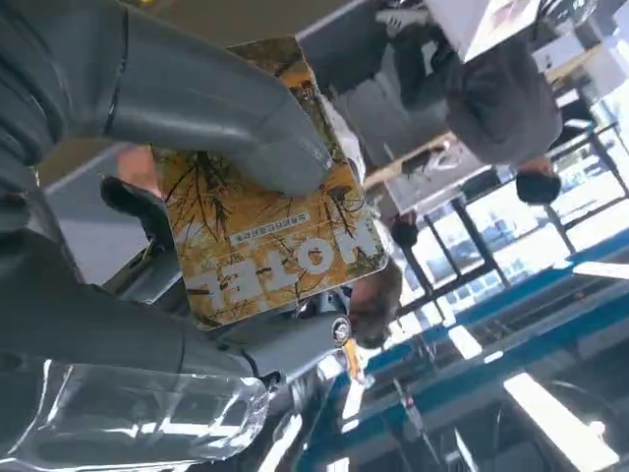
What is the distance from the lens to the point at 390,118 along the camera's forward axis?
8.246ft

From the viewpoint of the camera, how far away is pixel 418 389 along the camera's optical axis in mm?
3728

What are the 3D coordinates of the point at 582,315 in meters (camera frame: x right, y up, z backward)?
(2.328, -0.688, -3.639)

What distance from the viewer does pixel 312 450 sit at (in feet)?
11.823

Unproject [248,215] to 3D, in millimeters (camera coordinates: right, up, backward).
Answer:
(-19, 6, -120)

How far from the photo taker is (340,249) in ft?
0.389

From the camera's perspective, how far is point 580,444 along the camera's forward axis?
2.174 metres

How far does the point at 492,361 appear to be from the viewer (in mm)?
3726

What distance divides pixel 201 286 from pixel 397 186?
2.741 metres

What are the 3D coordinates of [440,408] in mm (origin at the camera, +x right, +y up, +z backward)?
(1114, -1524, -3717)

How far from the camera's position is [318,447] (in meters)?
3.608

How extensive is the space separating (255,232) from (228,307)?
0.022 m

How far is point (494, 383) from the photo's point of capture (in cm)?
375.5

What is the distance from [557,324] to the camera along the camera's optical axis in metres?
3.684
